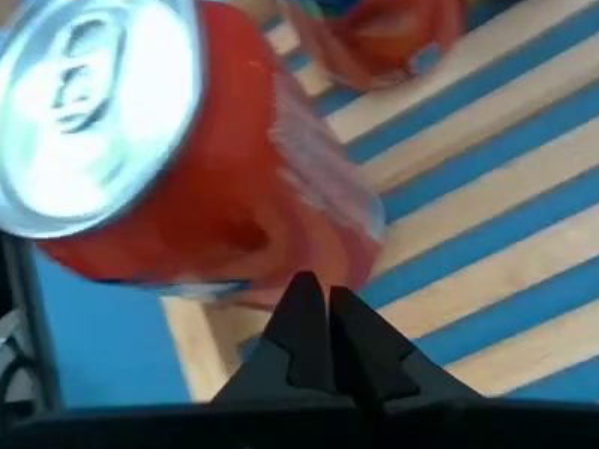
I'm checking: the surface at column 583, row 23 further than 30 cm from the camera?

No

